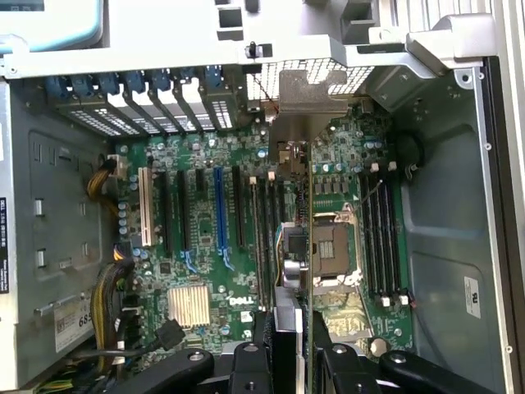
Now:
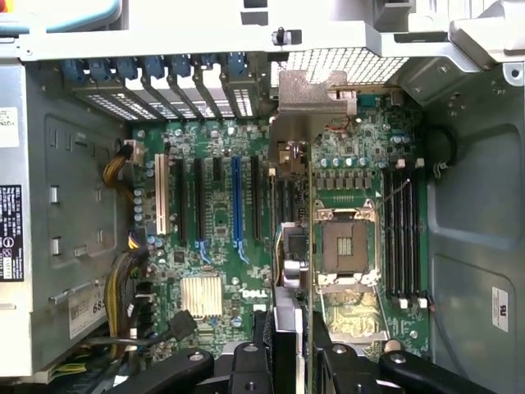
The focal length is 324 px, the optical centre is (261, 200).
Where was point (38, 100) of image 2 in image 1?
[22, 116]
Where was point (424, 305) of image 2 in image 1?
[405, 302]
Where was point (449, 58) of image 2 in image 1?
[407, 67]
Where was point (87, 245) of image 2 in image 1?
[72, 258]
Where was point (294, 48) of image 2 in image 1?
[266, 60]
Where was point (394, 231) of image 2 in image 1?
[373, 232]
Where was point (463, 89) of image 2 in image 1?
[424, 94]
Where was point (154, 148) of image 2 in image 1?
[137, 163]
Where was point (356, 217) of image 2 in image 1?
[336, 220]
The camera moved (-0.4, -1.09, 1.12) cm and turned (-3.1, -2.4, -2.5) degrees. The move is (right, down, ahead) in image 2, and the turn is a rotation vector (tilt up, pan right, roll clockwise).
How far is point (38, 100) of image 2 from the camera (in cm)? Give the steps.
Match in image 1: (22, 116)
Lens distortion: small
Without the rotation = (22, 116) rotated by (3.1, 2.4, 2.5) degrees = (43, 90)
Disparity in y = 90 - 100 = -10 px
Pixels from centre = 90 - 200 = -110 px
Depth = (focal length · move down - pixels from centre · move ahead) / disparity = (324 · (-1.09) - (-110) · 1.12) / (-10) = (-353.16 - (-123.2)) / (-10) = -229.96 / (-10) = 23.0 cm
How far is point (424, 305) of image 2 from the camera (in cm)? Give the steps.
Match in image 1: (405, 302)
Lens distortion: small
Without the rotation = (405, 302) rotated by (3.1, 2.4, 2.5) degrees = (415, 291)
Disparity in y = 291 - 305 = -14 px
Pixels from centre = 291 - 200 = 91 px
Depth = (focal length · move down - pixels from centre · move ahead) / disparity = (324 · (-1.09) - 91 · 1.12) / (-14) = (-353.16 - 101.92) / (-14) = -455.08 / (-14) = 32.5 cm
